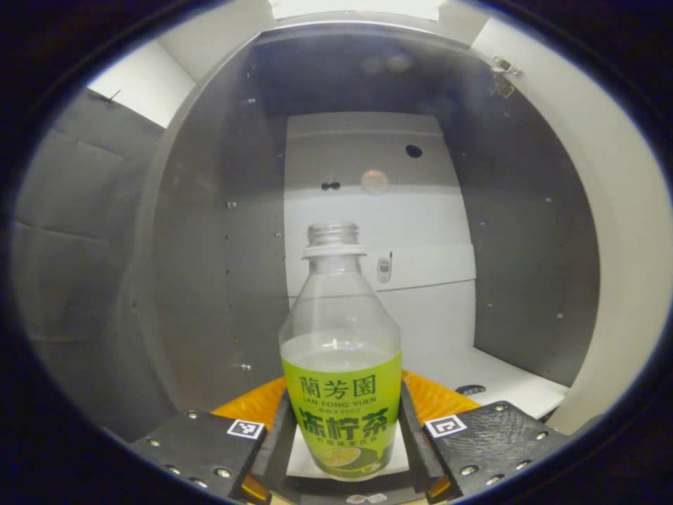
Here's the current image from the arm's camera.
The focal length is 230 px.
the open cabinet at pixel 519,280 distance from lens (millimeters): 264
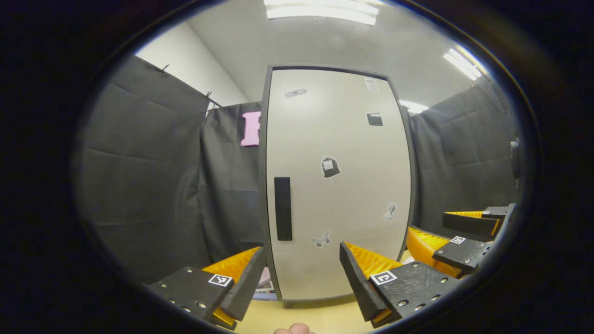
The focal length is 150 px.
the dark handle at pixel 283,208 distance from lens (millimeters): 302
